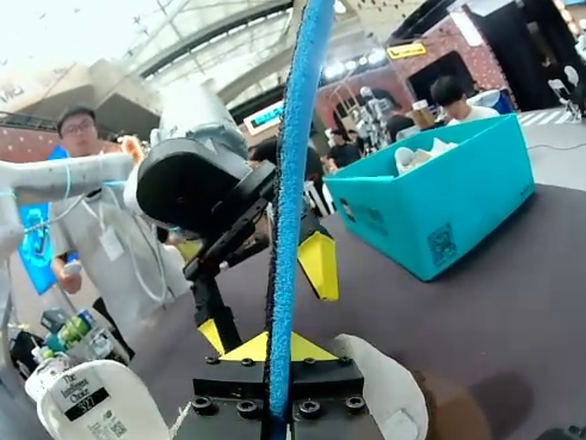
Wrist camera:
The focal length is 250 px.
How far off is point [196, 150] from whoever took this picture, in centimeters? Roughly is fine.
17 cm
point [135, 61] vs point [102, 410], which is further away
point [135, 61]
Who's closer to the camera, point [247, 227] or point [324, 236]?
point [324, 236]
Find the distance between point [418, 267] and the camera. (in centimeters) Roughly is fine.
29 cm
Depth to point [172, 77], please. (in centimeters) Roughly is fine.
523 cm
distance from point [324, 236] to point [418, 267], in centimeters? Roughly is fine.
21 cm
